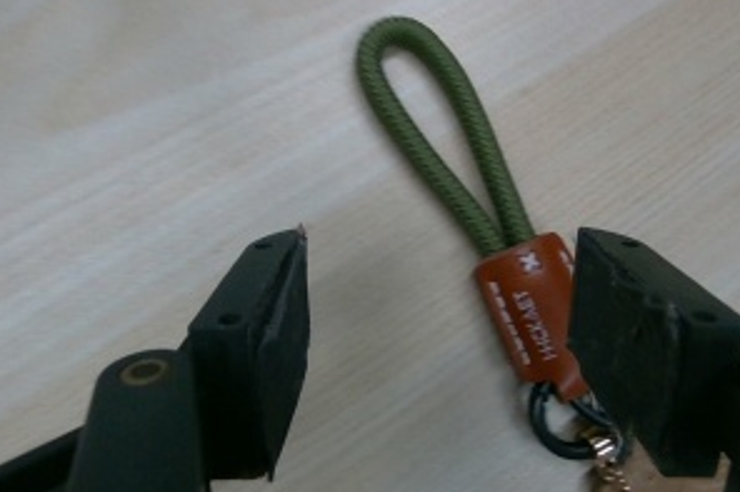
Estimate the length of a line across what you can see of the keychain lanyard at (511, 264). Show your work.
True span ≈ 12.1 cm
Edges: (387, 17), (596, 432)
Apparent span = √((596 - 387)² + (432 - 17)²) = 465 px
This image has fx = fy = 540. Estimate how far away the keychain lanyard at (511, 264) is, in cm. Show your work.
Distance from the camera = focal length · true span / apparent span = 540 · 12.1 / 465 = 14.1 cm
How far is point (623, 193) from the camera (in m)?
0.151
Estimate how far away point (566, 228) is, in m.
0.147
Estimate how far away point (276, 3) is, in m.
0.141
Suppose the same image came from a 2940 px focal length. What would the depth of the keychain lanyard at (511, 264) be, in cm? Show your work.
Distance from the camera = focal length · true span / apparent span = 2940 · 12.1 / 465 = 76.5 cm
